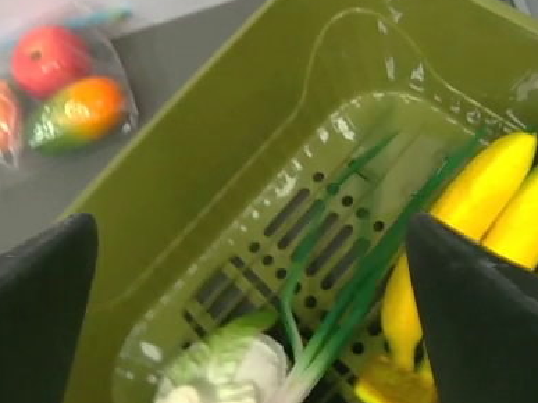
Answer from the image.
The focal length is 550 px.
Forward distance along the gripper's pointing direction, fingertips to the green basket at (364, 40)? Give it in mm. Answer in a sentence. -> Ignoring sideways offset, the green basket at (364, 40) is ahead of the fingertips along the gripper's pointing direction by 231 millimeters.
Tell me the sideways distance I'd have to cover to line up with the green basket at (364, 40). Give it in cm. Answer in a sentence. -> Relative to the jaws, the side-to-side position of the green basket at (364, 40) is 7.7 centimeters right.
